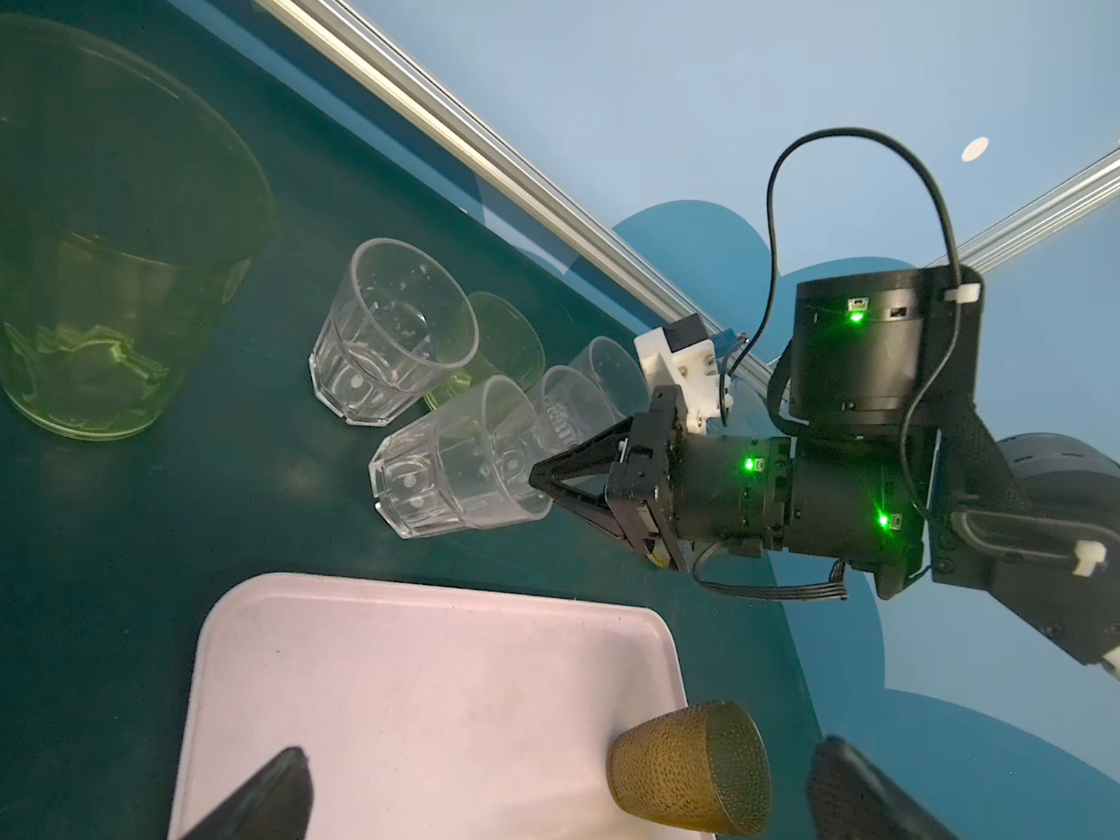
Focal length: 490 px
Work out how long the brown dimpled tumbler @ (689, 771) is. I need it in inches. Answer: close to 4.3 inches
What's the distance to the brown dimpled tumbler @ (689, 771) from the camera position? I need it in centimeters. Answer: Its depth is about 31.5 centimeters.
